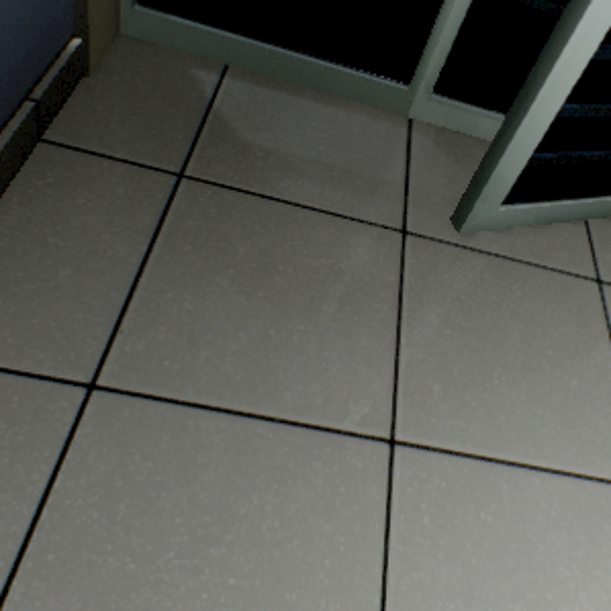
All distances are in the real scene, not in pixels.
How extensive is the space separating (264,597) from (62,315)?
56 cm

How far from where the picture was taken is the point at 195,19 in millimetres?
1619

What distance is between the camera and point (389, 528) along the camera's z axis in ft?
3.60

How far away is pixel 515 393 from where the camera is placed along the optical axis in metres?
1.28

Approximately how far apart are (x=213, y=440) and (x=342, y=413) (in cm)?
22

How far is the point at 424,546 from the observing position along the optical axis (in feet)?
3.57

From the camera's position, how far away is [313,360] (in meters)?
1.24

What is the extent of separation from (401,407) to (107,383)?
50cm

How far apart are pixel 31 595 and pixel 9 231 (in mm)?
613

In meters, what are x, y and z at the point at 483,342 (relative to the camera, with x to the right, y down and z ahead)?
(0.37, 0.07, 1.34)

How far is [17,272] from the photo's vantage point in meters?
1.23

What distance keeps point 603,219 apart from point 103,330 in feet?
4.10

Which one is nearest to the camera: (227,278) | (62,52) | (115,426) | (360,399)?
(115,426)

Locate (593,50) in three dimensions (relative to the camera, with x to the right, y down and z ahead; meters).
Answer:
(0.53, -0.47, 1.08)

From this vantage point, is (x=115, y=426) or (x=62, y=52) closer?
(x=115, y=426)

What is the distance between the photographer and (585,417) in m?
1.28

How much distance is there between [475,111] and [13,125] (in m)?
1.08

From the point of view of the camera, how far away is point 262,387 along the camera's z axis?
46.9 inches

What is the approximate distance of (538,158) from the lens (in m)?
1.32

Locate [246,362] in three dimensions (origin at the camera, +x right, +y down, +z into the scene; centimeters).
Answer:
(-9, 9, 121)

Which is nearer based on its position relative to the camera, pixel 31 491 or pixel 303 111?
pixel 31 491

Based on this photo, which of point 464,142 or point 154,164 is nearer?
point 154,164

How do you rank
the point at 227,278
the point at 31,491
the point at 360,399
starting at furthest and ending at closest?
the point at 227,278 > the point at 360,399 > the point at 31,491
